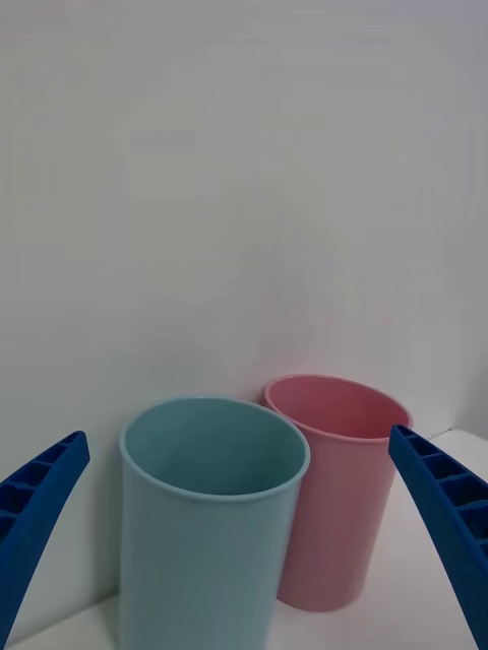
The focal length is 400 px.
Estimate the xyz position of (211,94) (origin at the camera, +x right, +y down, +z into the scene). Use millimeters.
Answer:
(-27, -209, 357)

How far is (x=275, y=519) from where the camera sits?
0.309 metres

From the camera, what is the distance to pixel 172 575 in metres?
0.303

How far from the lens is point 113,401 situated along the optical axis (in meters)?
0.381

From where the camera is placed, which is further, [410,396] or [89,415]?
[410,396]

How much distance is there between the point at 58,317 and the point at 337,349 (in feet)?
1.232

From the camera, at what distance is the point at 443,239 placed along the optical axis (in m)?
0.660

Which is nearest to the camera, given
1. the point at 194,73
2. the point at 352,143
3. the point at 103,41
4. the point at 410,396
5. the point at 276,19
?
the point at 103,41

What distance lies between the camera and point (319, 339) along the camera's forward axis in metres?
0.539

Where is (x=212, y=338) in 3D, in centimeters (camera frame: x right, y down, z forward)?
(-3.2, 1.2, 43.1)

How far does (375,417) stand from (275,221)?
273mm

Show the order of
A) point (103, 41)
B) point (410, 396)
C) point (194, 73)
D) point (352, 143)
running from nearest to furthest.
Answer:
point (103, 41), point (194, 73), point (352, 143), point (410, 396)

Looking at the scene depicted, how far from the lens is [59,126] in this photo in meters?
0.294

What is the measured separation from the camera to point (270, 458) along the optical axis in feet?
1.348

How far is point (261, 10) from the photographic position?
0.364 m

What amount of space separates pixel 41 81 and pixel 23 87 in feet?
0.042

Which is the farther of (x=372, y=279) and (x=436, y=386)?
(x=436, y=386)

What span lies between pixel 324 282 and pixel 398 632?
0.405 metres

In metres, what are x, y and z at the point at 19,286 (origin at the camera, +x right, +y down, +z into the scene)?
(-0.172, -0.031, 0.308)

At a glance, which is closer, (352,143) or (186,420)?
(186,420)

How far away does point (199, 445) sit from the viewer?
432mm

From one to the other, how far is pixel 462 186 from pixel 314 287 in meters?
0.356

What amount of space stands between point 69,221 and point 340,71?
0.338 meters
